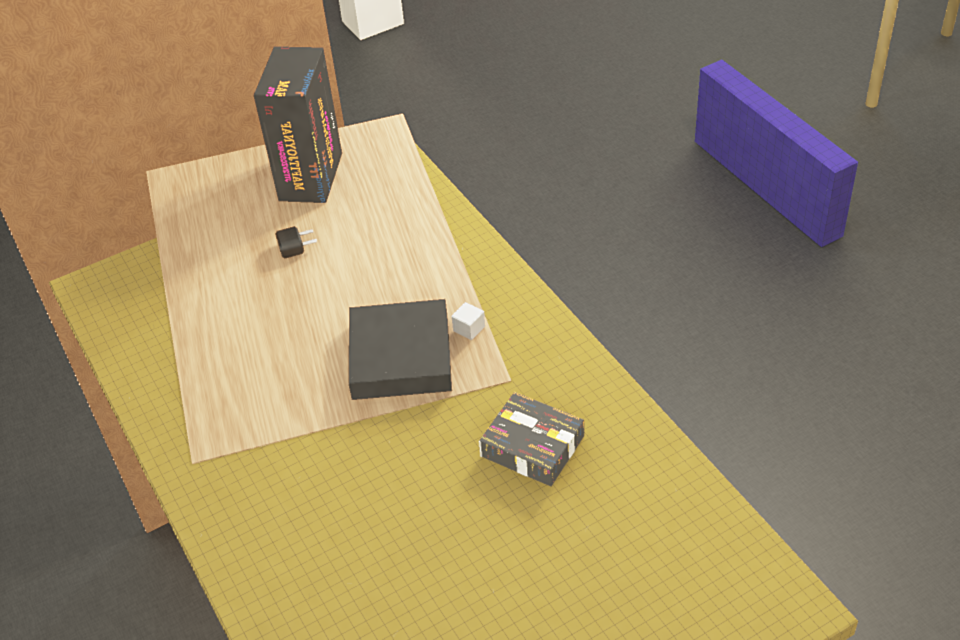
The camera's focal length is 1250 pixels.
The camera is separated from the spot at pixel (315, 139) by 153 cm.
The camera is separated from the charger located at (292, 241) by 151 cm.
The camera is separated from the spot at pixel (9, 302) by 277 cm.
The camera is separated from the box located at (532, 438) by 128 cm.
